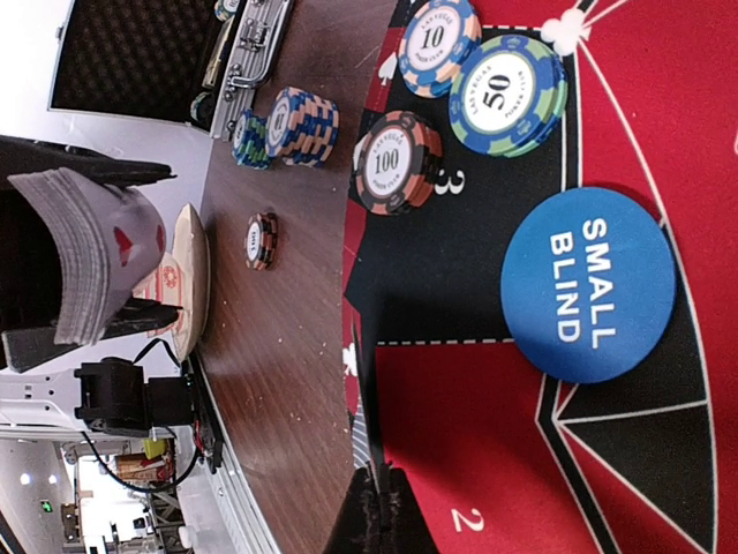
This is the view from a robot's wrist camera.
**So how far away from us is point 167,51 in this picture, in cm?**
42.2 cm.

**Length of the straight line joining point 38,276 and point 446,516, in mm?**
Estimated: 200 mm.

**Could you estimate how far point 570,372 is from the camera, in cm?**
It's about 8.8 cm away.

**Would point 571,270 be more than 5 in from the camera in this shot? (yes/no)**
no

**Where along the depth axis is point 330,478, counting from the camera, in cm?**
Estimated at 18.9 cm.

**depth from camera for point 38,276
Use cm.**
13.4 cm, roughly.

